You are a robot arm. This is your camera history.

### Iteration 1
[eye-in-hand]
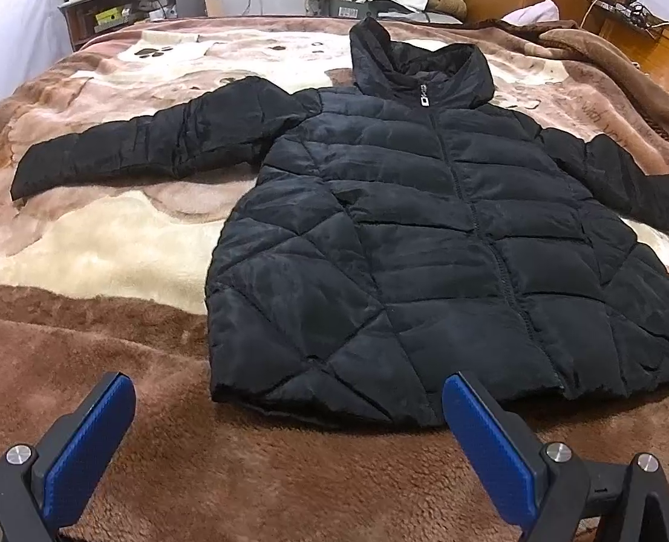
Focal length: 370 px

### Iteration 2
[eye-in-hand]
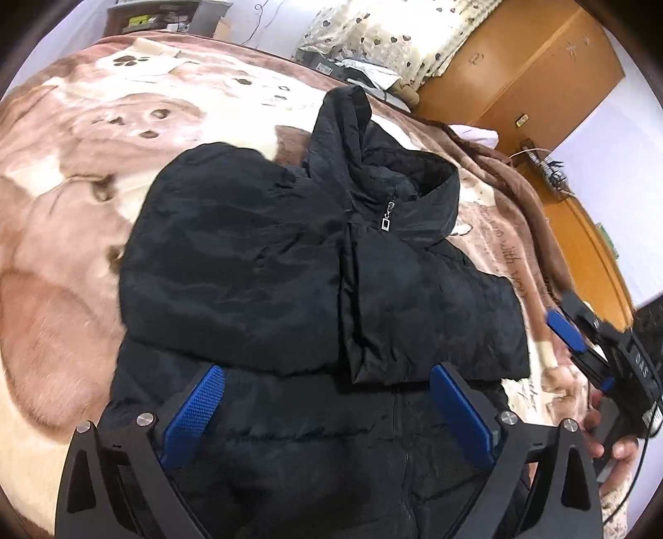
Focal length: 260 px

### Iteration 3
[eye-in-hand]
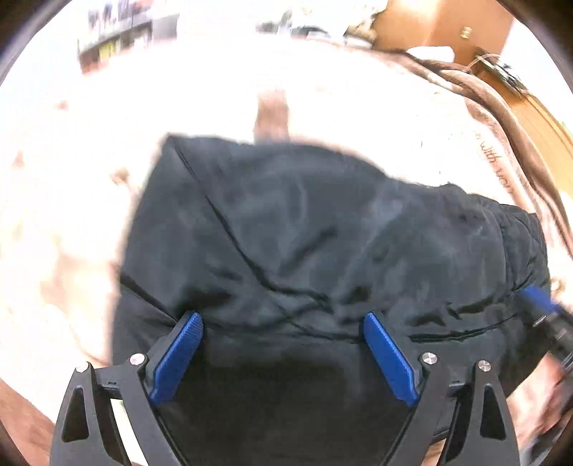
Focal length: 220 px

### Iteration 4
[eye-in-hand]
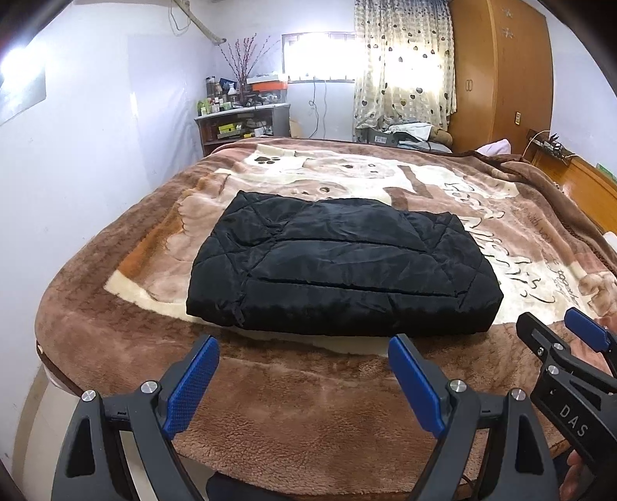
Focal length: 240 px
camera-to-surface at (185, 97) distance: 57.8 inches
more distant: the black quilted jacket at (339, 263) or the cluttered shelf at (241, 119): the cluttered shelf
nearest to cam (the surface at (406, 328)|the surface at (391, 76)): the surface at (406, 328)
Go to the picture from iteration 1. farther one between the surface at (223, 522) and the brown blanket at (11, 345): the brown blanket at (11, 345)
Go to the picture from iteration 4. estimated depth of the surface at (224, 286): 12.1 inches
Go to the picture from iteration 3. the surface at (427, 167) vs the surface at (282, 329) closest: the surface at (282, 329)
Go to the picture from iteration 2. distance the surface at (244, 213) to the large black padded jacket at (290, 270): 2.0 inches
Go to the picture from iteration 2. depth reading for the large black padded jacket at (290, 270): 6.9 inches
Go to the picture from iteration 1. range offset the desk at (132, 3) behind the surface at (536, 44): 17.2 inches
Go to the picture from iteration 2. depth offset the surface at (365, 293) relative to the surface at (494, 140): -26.5 inches
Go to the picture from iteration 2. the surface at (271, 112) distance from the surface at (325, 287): 16.4 inches
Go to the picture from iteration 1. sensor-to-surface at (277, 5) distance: 67.8 inches
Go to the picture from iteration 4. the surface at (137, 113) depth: 41.6 inches
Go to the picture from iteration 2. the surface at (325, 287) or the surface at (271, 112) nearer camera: the surface at (325, 287)
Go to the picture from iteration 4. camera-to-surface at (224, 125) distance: 70.9 inches
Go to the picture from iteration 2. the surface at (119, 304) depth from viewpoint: 5.2 inches
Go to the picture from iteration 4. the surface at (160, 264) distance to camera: 17.4 inches
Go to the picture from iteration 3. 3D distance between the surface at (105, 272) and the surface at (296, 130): 13.0 inches
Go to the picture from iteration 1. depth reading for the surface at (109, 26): 54.2 inches
